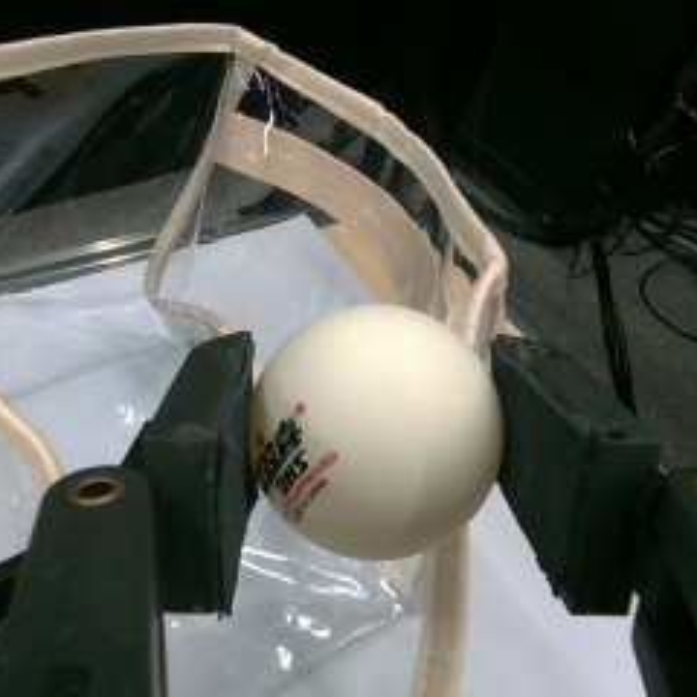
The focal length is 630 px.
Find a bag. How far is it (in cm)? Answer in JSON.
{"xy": [13, 213], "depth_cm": 26.0}
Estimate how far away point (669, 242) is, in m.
1.64
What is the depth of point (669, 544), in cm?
6.4
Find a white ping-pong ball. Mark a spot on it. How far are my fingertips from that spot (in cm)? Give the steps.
Where the fingertips would meet: pixel (371, 384), depth ≈ 11.2 cm
White ping-pong ball: pixel (376, 410), depth ≈ 7.7 cm
Ahead = object depth − fingertip depth = 7.7 − 11.2 = -3.5 cm
Right of the fingertips ≈ -0.2 cm
Down from the fingertips ≈ 0.1 cm
Straight-line distance = √(ahead² + right² + down²) = √((-3.5)² + (-0.2)² + 0.1²) = 3.5 cm
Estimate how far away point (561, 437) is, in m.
0.07
